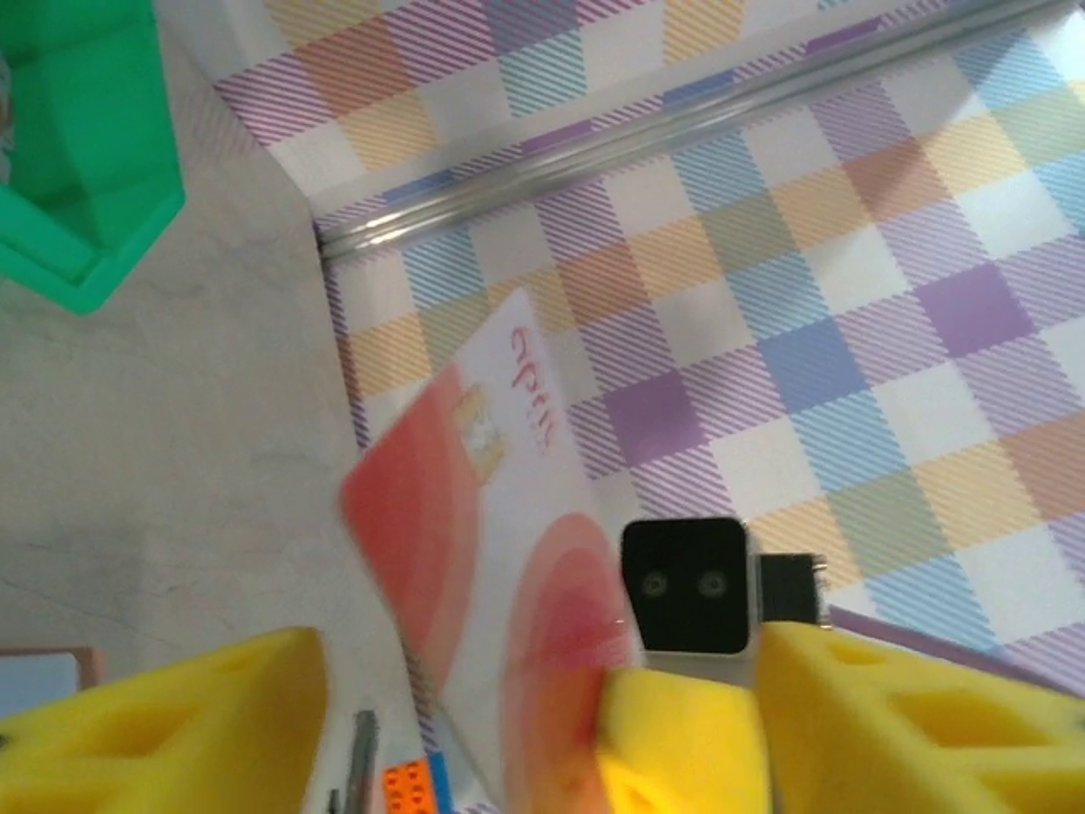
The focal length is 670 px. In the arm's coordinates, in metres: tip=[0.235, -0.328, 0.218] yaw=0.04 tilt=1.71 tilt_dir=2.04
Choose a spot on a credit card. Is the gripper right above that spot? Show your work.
Credit card: pixel (484, 543)
Going straight down, the gripper lands at: (538, 661)
Gap right in the picture: about -0.019 m
Gap up in the picture: about -0.009 m (measured in the arm's xy plane; from this camera angle, the point appears above the landing spot)
Picture right, in the arm's axes = (cos(yaw), sin(yaw)) = (cos(0.04), sin(0.04)) = (0.999, 0.040)
Picture up, in the arm's axes = (-sin(yaw), cos(yaw)) = (-0.040, 0.999)
Move = gap right * picture right + gap up * picture up = -0.019 * (0.999, 0.040) + (-0.009) * (-0.040, 0.999) = (-0.019, -0.010) m
Target = tip + move = (0.235, -0.328) + (-0.019, -0.010) = (0.216, -0.338) m
Length of the move = sqrt((-0.019)^2 + (-0.010)^2) = 0.021 m
Lined up (within 0.02 m)? 0.021 >= 0.02, so no
